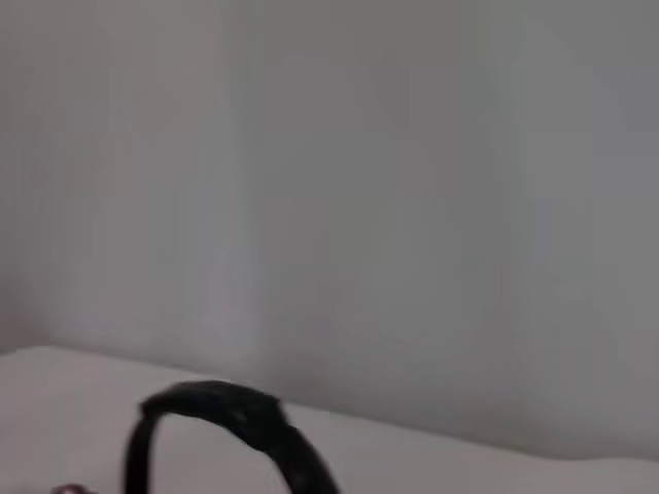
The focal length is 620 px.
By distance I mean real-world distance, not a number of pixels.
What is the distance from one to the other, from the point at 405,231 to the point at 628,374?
0.649 ft

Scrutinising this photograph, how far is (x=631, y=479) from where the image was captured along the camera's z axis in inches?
15.83

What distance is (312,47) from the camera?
53.4cm

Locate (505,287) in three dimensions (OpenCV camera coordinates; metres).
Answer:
(0.131, 0.030, 0.485)

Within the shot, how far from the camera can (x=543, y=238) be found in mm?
460

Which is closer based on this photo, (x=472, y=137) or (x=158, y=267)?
(x=472, y=137)

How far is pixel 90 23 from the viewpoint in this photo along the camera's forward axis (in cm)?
68.7

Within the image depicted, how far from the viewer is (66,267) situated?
2.724ft

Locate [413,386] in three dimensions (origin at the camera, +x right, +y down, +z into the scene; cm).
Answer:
(6.8, 12.3, 55.6)

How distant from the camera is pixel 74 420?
0.606 metres

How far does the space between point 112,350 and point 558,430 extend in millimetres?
567

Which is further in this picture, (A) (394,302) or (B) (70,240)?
(B) (70,240)

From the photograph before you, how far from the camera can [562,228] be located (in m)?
0.450

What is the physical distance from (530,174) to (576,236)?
54 millimetres

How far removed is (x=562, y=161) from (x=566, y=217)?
0.133 feet

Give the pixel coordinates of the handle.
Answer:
[232,406]

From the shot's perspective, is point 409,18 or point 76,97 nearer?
point 409,18

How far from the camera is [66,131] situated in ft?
2.489
